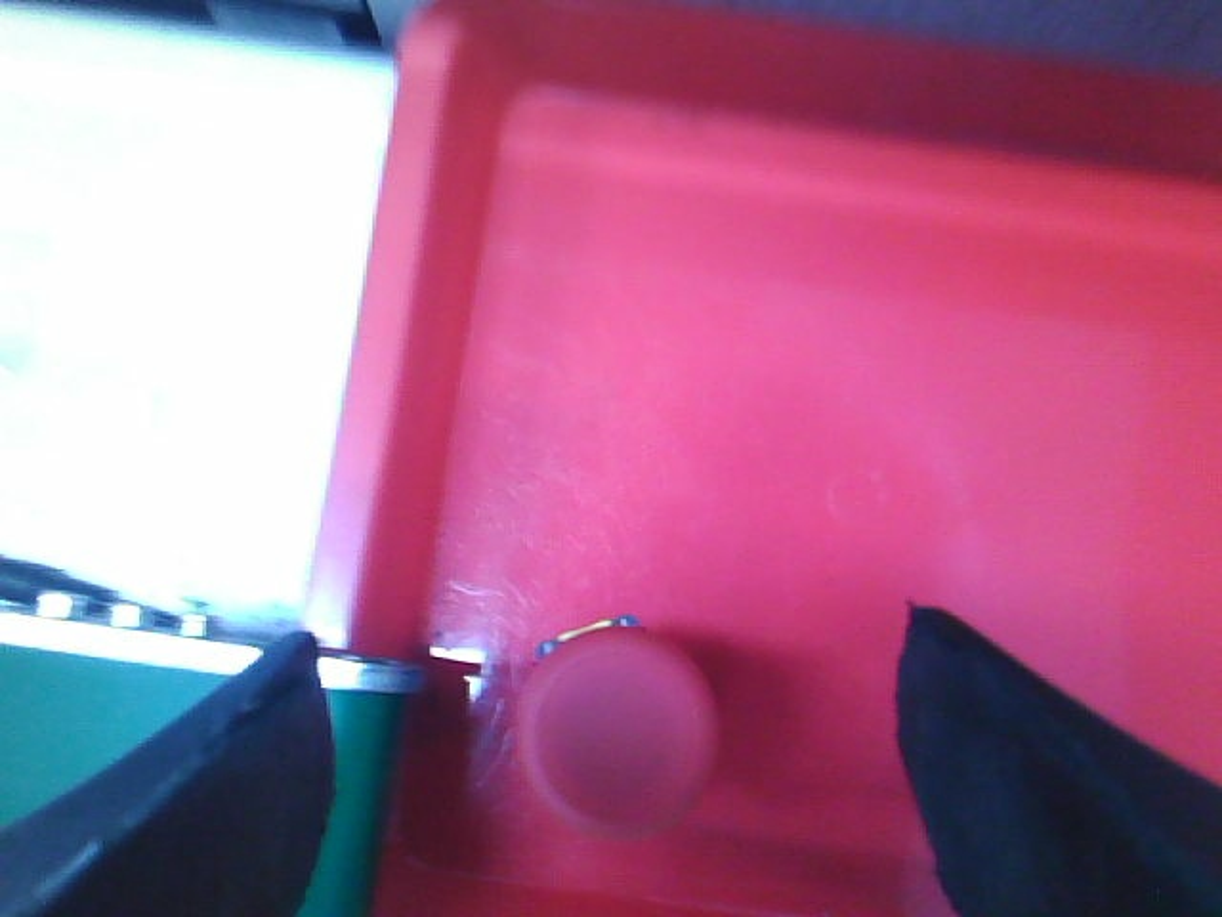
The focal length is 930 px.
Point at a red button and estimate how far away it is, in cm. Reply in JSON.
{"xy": [619, 734], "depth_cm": 17.5}
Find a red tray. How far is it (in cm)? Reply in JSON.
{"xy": [802, 381], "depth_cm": 26.6}
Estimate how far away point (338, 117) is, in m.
0.282
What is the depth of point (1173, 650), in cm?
25.3
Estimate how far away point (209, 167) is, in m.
0.279
